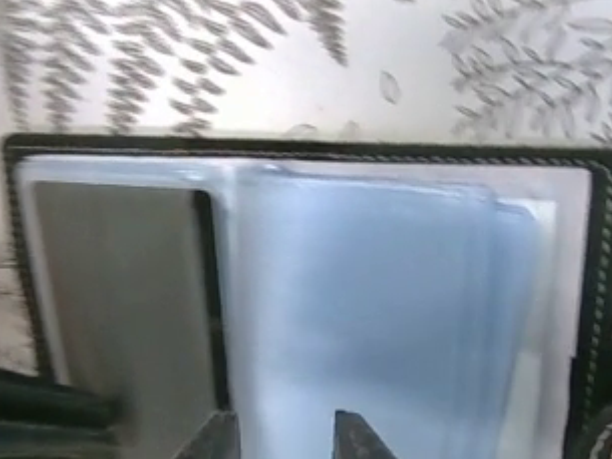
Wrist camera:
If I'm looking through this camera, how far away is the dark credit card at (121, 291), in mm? 205 millimetres
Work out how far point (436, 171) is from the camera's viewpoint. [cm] 17.2 centimetres
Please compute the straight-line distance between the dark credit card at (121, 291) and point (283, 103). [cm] 6.5 centimetres
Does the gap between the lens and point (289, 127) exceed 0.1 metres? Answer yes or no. yes
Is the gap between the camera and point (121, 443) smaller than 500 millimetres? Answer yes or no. yes
